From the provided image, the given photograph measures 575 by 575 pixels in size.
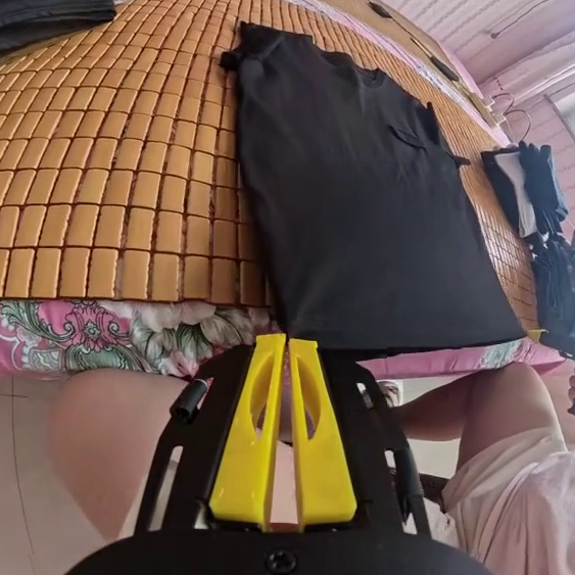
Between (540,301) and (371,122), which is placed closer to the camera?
(371,122)

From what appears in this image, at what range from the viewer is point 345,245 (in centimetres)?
28.3

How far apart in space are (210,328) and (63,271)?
118mm

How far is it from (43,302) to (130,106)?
200 millimetres

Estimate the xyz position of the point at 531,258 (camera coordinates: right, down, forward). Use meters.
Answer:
(0.660, -0.106, 0.616)

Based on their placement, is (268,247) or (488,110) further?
(488,110)

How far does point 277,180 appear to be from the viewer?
0.277m

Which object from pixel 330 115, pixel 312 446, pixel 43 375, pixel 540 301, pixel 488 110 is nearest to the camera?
pixel 312 446

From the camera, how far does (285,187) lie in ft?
0.911

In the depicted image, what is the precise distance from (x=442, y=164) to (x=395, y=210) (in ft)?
0.774

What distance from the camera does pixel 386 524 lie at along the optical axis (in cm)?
4.7

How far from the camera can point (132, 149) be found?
0.718 ft

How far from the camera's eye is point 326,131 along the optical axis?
345mm

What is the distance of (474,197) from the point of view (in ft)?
1.710

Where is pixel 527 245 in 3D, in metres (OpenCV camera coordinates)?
(0.649, -0.142, 0.622)

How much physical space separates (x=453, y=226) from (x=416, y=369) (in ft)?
0.780

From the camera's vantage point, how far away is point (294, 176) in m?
0.289

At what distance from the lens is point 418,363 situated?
0.332 m

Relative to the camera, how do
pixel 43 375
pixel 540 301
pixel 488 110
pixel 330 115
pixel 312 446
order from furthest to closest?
pixel 488 110, pixel 540 301, pixel 330 115, pixel 43 375, pixel 312 446

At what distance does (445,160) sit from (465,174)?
113mm

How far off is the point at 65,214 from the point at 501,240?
0.732m

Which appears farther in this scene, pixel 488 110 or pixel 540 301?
pixel 488 110

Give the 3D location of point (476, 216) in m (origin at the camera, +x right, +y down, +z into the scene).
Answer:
(0.353, -0.147, 0.470)
